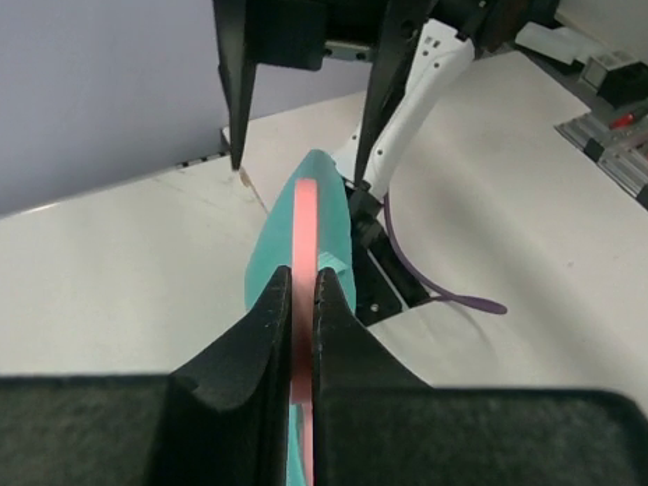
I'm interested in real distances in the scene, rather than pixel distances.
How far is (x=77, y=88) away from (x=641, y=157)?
849mm

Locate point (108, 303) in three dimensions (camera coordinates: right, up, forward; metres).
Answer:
(-0.256, -0.072, 0.652)

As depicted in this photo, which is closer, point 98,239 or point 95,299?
point 95,299

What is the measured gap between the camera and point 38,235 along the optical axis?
0.710 m

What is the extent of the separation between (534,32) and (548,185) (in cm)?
197.8

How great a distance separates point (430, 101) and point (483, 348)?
0.291 meters

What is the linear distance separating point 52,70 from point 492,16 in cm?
52.1

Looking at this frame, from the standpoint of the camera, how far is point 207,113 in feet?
2.670

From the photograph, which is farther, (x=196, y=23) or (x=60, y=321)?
(x=196, y=23)

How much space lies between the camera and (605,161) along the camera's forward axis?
849 millimetres

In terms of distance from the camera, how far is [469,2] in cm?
54.6

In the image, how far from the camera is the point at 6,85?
647mm

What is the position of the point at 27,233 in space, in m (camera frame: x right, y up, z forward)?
(-0.386, 0.012, 0.709)

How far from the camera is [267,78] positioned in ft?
2.677

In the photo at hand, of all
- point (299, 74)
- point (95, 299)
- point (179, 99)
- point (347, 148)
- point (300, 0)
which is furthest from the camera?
point (299, 74)

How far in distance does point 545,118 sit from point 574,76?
1789 mm

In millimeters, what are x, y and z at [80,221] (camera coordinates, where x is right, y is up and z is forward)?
(-325, 29, 727)

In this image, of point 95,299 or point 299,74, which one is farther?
point 299,74

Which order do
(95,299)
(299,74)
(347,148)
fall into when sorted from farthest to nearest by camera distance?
(299,74) > (95,299) > (347,148)

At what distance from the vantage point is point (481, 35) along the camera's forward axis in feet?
1.804

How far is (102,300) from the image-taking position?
65.5 centimetres

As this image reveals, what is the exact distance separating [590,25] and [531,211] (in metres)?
2.173

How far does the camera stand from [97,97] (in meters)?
0.711
